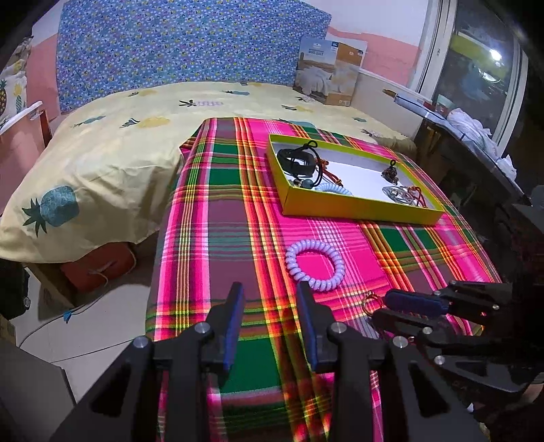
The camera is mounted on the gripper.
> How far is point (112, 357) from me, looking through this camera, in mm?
414
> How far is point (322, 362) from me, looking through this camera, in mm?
64
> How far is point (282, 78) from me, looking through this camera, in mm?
1313
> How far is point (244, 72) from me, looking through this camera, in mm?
1146
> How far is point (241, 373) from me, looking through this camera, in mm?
104
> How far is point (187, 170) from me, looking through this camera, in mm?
238
